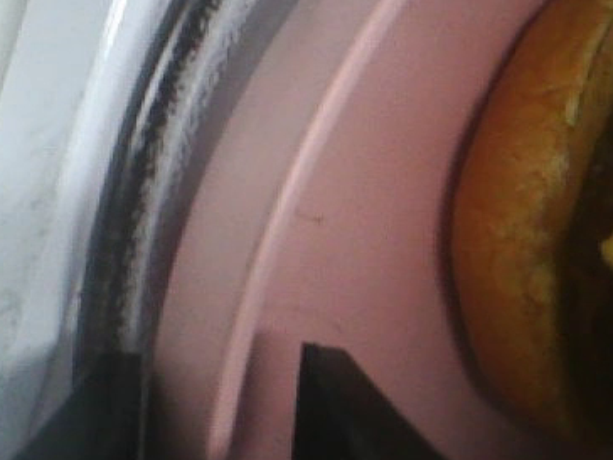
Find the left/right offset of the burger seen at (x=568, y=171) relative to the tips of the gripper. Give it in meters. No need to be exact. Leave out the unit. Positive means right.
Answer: +0.06
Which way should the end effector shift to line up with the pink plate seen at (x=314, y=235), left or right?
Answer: right
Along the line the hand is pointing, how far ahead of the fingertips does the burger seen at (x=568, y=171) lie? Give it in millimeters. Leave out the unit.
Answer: 39
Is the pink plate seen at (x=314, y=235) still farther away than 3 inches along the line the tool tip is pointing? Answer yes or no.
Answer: No
